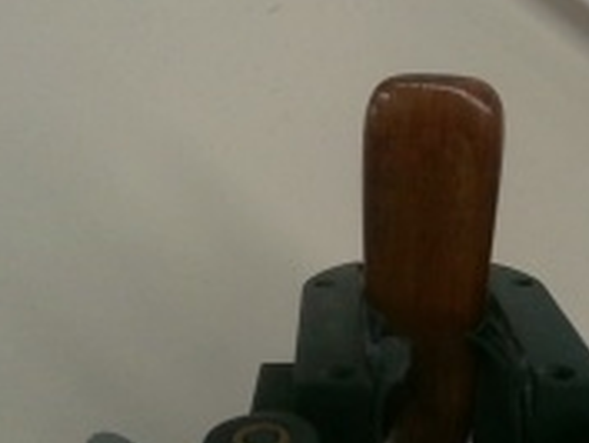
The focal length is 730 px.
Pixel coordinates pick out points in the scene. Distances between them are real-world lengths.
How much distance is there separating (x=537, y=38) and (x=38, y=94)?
0.149 metres

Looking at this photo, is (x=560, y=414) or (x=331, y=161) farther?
(x=331, y=161)

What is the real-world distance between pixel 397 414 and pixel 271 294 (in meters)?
0.119

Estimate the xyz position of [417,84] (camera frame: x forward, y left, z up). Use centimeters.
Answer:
(8.6, -1.5, 1.6)

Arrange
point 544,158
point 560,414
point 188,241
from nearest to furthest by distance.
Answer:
point 560,414 < point 544,158 < point 188,241

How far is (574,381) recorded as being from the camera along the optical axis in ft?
0.237

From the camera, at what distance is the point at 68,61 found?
0.232 m

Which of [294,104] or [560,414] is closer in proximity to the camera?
[560,414]

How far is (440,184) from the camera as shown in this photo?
0.283 feet

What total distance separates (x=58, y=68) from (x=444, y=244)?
0.583 feet

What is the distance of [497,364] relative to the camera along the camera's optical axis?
8.1cm

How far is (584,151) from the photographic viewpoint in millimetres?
190

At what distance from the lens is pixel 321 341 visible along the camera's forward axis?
8.3 cm

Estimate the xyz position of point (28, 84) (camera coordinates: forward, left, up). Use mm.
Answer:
(234, 81, 41)

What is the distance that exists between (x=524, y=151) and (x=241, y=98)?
82mm

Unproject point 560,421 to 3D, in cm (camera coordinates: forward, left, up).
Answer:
(7.2, -2.8, -2.1)

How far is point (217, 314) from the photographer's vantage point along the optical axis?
208mm

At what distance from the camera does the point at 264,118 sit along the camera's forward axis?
0.700 ft

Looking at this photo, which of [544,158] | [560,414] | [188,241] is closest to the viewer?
[560,414]

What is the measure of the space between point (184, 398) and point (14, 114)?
103 mm

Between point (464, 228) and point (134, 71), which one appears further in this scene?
point (134, 71)

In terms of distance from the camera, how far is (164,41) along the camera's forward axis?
0.225m
